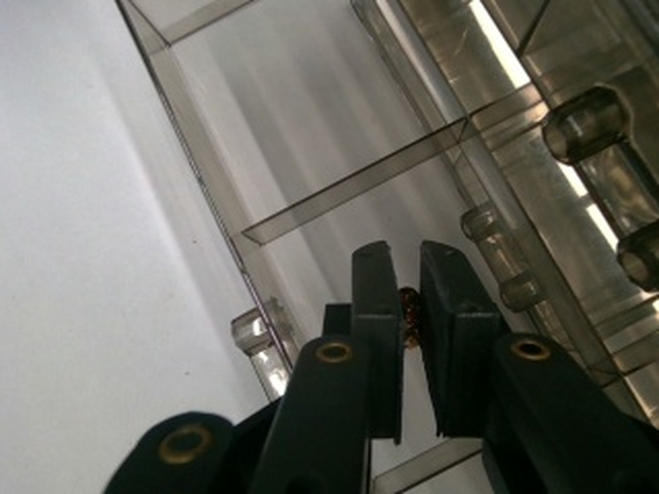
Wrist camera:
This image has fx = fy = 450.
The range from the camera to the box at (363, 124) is 17 cm.
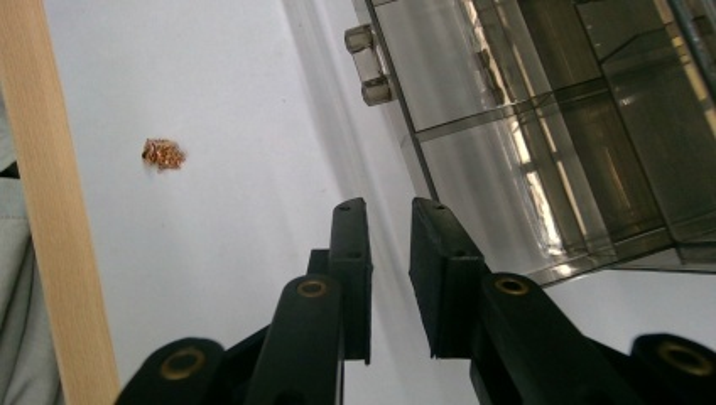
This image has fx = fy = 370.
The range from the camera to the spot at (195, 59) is 20 cm.
